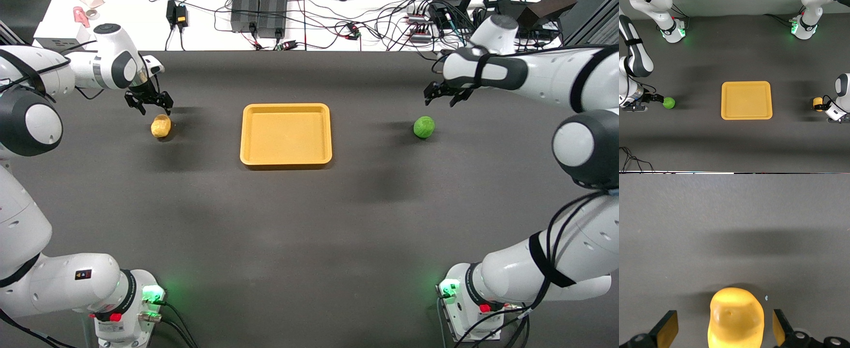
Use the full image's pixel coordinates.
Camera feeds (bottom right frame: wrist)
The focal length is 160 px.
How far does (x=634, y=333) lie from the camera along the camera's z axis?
0.22m

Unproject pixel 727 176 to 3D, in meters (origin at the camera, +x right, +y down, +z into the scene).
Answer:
(-0.007, -0.088, 0.167)

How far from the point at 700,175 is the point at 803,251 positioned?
140mm

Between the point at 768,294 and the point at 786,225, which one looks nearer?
the point at 786,225

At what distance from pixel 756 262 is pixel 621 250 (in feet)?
0.52

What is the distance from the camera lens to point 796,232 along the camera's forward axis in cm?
18.0

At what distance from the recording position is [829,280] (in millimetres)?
193

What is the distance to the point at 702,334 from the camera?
218 mm

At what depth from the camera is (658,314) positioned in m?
0.21

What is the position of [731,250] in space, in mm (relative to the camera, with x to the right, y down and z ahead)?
(-3, -12, 187)

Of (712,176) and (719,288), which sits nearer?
(712,176)

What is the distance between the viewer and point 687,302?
20.6cm

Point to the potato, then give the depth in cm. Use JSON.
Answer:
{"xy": [735, 322], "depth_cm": 16.2}

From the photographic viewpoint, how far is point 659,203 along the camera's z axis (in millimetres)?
176

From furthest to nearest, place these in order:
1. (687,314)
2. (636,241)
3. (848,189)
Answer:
(687,314)
(636,241)
(848,189)

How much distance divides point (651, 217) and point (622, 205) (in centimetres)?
3.3

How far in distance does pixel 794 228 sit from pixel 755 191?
0.06 metres

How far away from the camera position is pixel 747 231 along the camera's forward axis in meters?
0.18
